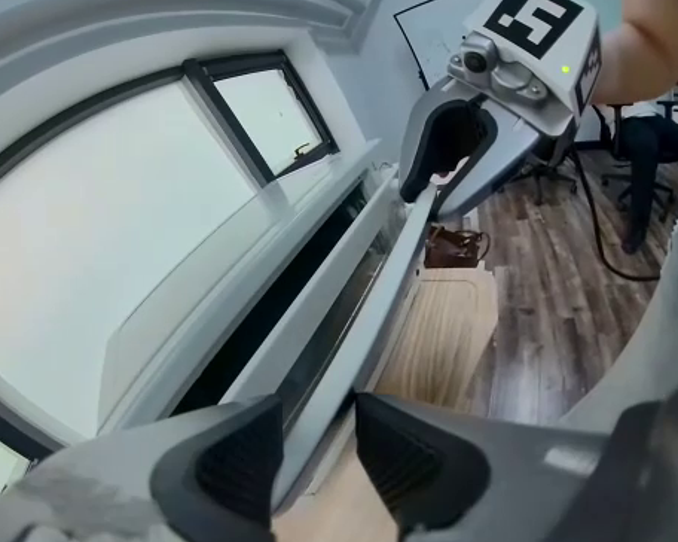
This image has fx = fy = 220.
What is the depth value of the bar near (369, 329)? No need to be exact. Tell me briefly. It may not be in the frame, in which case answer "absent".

Around 108mm.

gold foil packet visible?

No

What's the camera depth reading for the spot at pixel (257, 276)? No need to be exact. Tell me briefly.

I'd say 149mm.

